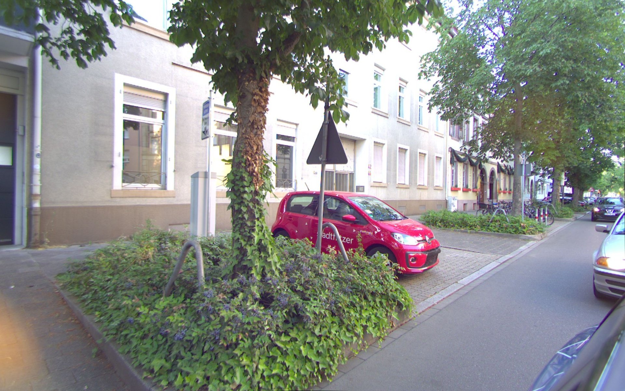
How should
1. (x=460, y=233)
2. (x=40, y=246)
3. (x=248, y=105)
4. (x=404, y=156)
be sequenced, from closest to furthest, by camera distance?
(x=248, y=105) < (x=40, y=246) < (x=460, y=233) < (x=404, y=156)

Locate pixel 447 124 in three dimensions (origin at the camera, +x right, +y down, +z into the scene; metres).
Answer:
(9.62, -4.48, 22.30)

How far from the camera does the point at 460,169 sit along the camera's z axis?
79.3ft

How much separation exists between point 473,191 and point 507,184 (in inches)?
465

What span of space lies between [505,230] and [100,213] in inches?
495

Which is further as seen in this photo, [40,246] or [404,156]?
[404,156]

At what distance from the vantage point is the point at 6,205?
264 inches

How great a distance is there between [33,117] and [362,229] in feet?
22.5

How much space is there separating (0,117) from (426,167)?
19206 millimetres

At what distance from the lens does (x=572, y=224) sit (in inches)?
672

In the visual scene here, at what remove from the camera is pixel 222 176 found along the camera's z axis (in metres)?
10.1

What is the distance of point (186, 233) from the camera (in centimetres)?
574

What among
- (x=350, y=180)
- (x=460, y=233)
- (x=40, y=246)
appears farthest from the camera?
(x=350, y=180)

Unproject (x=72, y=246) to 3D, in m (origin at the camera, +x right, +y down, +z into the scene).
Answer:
(-4.96, 1.10, 6.81)

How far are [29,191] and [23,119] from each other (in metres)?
1.54

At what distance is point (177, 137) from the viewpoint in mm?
8660

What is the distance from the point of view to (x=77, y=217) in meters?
7.04

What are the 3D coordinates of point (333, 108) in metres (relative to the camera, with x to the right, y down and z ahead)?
(0.26, -0.83, 3.35)

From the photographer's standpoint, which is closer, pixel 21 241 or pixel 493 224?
pixel 21 241

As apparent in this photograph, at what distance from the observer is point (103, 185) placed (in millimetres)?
7438

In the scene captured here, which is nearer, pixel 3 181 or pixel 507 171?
pixel 3 181

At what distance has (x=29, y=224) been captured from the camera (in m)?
6.44

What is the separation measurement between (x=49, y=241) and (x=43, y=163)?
1.55 meters
